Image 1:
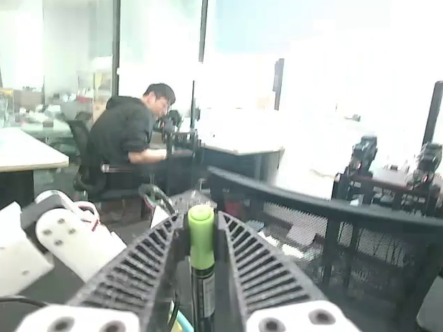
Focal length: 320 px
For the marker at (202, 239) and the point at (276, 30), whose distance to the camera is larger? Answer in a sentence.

The point at (276, 30) is the more distant one.

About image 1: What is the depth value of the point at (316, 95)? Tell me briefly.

Somewhere near 2.32 m.

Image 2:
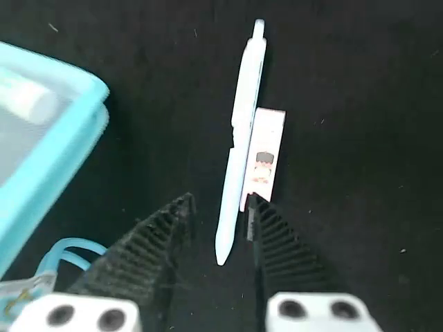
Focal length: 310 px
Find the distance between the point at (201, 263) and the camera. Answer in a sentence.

The point at (201, 263) sits about 0.21 m away.

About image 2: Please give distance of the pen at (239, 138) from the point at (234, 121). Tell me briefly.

Roughly 0.01 m in a straight line.

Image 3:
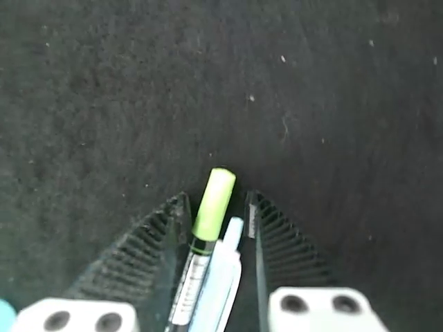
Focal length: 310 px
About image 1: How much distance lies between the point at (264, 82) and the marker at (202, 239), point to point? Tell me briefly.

2.64 m or so.

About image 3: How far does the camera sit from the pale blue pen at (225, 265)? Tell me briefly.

0.12 m or so.

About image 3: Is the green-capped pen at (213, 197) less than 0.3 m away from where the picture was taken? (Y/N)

Y.

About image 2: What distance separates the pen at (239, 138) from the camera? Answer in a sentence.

It's 0.19 m away.

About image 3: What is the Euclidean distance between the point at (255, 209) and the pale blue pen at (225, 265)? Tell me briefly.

Straight line: 0.03 m.

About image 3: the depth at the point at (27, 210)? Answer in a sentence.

The point at (27, 210) sits about 0.13 m away.

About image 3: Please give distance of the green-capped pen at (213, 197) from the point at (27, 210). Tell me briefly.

approx 0.08 m

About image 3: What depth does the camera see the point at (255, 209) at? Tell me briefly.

Roughly 0.11 m from the viewpoint.

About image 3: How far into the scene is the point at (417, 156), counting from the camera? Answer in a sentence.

That's 0.12 m.

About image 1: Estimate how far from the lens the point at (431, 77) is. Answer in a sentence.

The point at (431, 77) sits about 1.80 m away.

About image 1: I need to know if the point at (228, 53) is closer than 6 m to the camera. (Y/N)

Y.

